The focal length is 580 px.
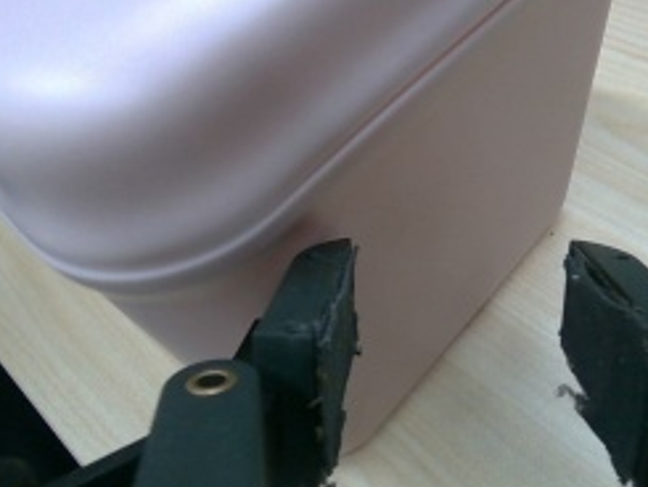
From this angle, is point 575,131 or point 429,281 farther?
point 575,131

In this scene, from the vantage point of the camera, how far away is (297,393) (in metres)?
0.072

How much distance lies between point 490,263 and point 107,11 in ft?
0.448

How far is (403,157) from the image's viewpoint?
4.22 inches

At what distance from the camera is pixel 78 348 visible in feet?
0.784

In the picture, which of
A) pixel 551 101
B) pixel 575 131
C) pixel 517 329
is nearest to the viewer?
pixel 551 101

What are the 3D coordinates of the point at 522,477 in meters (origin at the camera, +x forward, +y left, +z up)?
(0.173, -0.062, -0.074)

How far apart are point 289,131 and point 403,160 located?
0.072ft

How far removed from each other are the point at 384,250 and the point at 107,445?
0.494 feet

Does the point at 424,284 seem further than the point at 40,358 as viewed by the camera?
No

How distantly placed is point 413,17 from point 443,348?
0.128 metres

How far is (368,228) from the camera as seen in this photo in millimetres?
97

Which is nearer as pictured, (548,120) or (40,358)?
(548,120)

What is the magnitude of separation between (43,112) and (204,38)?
23 mm

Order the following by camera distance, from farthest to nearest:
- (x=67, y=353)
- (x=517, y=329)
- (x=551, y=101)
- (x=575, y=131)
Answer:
(x=67, y=353) → (x=517, y=329) → (x=575, y=131) → (x=551, y=101)

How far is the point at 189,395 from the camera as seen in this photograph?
6.8cm

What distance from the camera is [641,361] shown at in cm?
6.9

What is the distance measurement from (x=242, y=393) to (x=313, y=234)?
28 mm

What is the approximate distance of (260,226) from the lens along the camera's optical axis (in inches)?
3.58

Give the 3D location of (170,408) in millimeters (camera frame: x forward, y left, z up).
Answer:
(66, 16, -18)

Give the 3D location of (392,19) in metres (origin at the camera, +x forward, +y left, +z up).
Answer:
(0.091, -0.011, 0.036)

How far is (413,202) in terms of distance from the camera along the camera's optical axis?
4.14 inches

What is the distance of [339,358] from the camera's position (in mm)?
80
